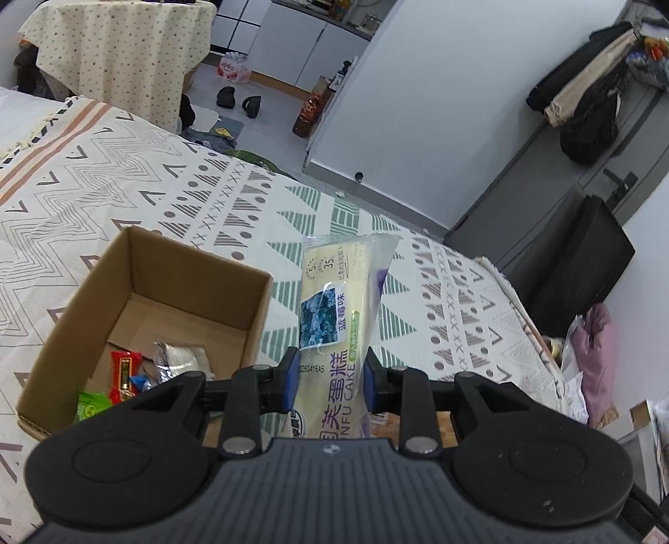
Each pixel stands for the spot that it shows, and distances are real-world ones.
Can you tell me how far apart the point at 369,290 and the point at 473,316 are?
1.561 ft

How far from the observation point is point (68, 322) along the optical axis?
0.539ft

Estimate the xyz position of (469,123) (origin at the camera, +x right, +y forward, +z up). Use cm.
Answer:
(66.0, 123.8, 74.0)

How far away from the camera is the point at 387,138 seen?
4.474 ft

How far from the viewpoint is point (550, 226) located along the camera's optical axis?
63.2cm

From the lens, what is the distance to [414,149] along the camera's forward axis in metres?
1.38

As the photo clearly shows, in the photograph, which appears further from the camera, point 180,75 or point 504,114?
point 504,114

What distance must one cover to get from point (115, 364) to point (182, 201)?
0.28 metres

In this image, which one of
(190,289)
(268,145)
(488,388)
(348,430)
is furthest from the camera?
(268,145)

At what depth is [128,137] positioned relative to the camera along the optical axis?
1.443 feet

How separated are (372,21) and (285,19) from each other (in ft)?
2.52

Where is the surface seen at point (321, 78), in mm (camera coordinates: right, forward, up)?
(-60, 1861, 1409)

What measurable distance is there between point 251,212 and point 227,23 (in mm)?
2903

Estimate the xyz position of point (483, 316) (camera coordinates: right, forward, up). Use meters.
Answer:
(0.299, 0.552, -0.072)

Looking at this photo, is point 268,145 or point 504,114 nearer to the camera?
point 504,114

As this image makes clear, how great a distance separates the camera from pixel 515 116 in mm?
1157

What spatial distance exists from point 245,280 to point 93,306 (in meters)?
0.14

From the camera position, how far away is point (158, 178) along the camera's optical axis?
0.43 meters

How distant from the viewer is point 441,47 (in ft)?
3.26

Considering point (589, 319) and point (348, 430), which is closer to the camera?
point (348, 430)

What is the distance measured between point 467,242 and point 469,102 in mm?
730

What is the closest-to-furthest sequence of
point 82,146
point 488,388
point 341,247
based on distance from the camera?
point 488,388
point 341,247
point 82,146

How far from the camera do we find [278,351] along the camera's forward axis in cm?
33.5
